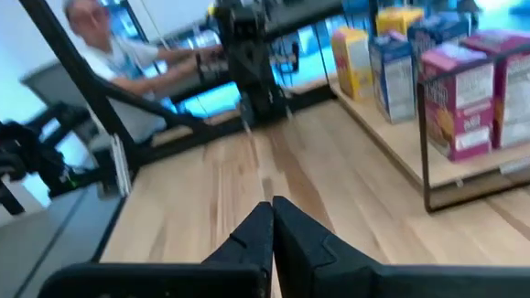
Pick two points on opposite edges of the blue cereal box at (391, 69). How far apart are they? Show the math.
True size ≈ 13.8 cm
Opposite edges: (388, 32), (397, 122)
Size in the image = sqrt((397 - 388)^2 + (122 - 32)^2) = 90 px
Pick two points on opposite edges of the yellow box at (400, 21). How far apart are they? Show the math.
True size ≈ 6.1 cm
Opposite edges: (376, 21), (416, 21)
Size in the image = 416 - 376 = 40 px
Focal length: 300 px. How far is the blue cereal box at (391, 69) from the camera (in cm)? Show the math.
Distance = focal length * true size / size in the image = 300 * 13.8 / 90 = 46.0 cm
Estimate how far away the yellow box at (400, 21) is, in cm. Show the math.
Distance = focal length * true size / size in the image = 300 * 6.1 / 40 = 45.8 cm
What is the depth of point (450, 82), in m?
0.31
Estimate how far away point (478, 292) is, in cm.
3.5
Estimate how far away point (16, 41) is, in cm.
254.1
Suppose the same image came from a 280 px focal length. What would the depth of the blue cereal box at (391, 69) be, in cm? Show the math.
Distance = focal length * true size / size in the image = 280 * 13.8 / 90 = 42.9 cm
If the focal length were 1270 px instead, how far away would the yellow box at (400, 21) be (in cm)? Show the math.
Distance = focal length * true size / size in the image = 1270 * 6.1 / 40 = 193.7 cm
